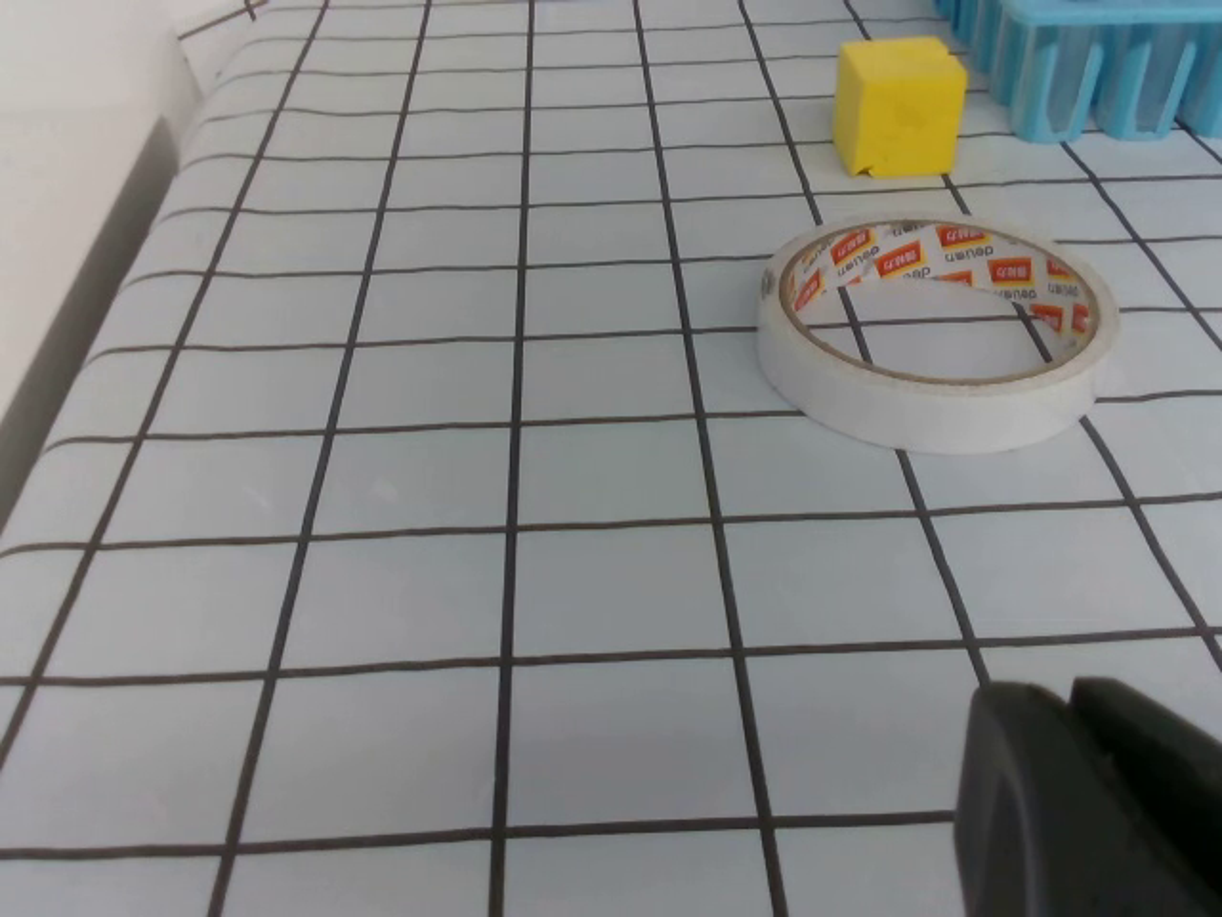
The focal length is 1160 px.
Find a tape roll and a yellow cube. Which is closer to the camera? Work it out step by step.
Tape roll: pixel (881, 405), depth ≈ 29.6 cm
Yellow cube: pixel (902, 86), depth ≈ 39.9 cm
Comparison: 29.6 < 39.9
Closer to the camera: tape roll
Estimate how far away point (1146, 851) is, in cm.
8.1
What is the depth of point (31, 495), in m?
0.30
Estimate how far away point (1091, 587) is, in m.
0.26
